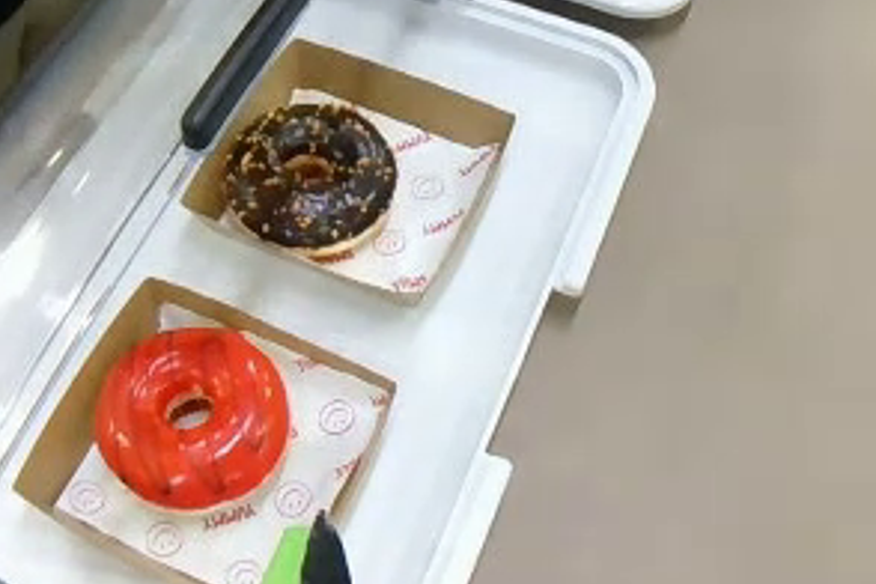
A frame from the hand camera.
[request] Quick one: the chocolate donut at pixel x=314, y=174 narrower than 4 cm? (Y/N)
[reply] N
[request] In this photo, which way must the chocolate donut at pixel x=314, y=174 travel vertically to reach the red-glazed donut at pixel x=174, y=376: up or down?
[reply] Down
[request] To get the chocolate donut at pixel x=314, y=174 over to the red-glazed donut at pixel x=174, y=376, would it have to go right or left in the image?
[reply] Left
